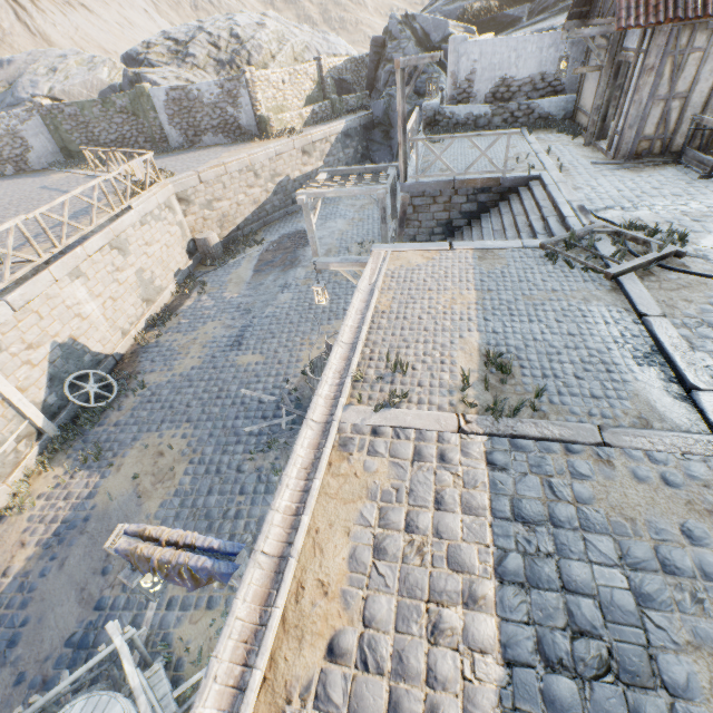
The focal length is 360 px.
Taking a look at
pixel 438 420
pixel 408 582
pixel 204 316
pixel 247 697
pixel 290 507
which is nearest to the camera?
pixel 247 697

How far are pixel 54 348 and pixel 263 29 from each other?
30.2 metres

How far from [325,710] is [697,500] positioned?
348cm

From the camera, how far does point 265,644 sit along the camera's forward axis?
266cm

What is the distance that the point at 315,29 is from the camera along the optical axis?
103 feet

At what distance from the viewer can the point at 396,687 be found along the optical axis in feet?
8.06

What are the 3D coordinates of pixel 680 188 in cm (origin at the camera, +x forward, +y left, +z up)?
(827, -751, 389)

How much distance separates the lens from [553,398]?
4199 mm

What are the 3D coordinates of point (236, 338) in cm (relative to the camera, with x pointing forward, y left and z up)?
(1161, 390, 60)

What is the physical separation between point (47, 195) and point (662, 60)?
74.3ft

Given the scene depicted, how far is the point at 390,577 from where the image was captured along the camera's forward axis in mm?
2969

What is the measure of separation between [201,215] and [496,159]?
41.5 feet

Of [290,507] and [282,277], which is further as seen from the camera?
[282,277]

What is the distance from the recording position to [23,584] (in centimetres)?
651

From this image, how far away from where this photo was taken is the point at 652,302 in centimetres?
518

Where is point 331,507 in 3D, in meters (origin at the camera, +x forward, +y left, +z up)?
(3.49, 0.25, -1.48)

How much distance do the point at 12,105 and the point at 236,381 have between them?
26.5 m

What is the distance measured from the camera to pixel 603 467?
3.46 m

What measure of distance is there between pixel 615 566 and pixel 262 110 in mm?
24771

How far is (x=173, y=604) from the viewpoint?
597 centimetres

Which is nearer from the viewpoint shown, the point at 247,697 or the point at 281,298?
the point at 247,697

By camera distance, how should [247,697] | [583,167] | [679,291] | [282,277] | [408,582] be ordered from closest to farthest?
[247,697]
[408,582]
[679,291]
[583,167]
[282,277]

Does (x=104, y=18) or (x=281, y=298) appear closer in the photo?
(x=281, y=298)
